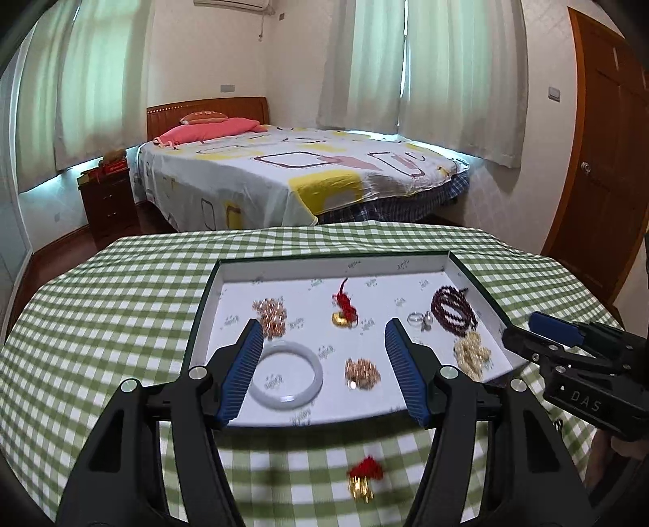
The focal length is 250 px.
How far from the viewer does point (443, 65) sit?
113.8 cm

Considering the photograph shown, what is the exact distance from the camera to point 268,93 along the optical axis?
2374mm

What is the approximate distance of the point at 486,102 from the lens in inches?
42.71

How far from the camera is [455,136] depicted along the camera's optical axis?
1.317 metres

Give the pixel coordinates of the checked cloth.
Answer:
[102,324]

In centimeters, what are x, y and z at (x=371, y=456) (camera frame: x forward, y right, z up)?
(14.5, 3.5, -14.8)

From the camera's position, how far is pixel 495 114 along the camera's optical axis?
42.71 inches

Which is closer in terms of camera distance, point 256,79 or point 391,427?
point 391,427

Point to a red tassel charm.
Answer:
(364,478)

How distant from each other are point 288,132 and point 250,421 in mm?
2044

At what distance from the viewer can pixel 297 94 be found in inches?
84.37

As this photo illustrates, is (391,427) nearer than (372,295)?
Yes

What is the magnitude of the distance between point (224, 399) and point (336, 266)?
10.74 inches

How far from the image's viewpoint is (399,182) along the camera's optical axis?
2.599 ft

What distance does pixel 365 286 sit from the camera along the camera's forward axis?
0.326m

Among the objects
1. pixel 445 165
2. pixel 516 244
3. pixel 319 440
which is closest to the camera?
pixel 319 440

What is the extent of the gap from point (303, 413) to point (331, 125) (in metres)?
2.200

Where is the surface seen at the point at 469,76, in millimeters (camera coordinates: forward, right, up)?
(1063, 924, 1179)

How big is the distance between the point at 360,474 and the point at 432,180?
114.8 centimetres

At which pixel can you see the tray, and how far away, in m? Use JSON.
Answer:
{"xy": [203, 308], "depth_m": 0.235}
